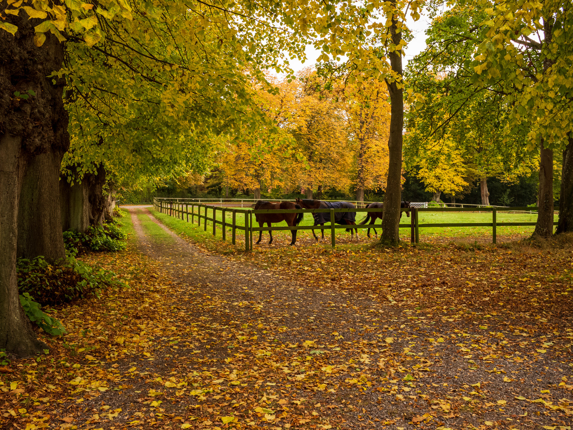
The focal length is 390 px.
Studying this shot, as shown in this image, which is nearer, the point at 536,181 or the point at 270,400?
the point at 270,400

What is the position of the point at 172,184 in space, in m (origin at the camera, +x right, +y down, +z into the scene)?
(-16.34, -4.32, 56.37)

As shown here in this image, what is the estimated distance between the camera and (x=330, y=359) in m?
4.17

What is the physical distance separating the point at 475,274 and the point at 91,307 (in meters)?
7.16

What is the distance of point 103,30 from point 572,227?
1325cm

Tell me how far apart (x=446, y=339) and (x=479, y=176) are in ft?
146

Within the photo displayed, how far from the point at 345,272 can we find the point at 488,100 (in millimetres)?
9132

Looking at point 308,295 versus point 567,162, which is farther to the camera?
point 567,162

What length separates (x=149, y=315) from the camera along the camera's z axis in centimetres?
566

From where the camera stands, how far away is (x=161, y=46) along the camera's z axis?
8.25m

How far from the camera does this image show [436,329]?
5.09 metres

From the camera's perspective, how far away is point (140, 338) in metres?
4.78

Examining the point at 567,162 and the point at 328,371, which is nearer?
the point at 328,371

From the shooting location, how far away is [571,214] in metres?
11.8

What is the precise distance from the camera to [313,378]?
3.70m

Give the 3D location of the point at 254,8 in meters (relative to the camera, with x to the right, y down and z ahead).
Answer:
(-0.53, -3.36, 6.39)

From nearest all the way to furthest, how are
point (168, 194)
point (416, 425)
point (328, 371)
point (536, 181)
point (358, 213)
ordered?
point (416, 425) → point (328, 371) → point (358, 213) → point (536, 181) → point (168, 194)

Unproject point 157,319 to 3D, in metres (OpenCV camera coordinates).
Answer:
(-1.80, 1.47, 5.49)

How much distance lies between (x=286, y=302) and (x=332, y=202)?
307 inches

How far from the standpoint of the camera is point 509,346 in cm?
443

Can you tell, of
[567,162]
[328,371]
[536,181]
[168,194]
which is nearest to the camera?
[328,371]

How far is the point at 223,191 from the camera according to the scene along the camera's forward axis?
189 feet

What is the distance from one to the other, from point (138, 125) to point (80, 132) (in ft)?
3.94
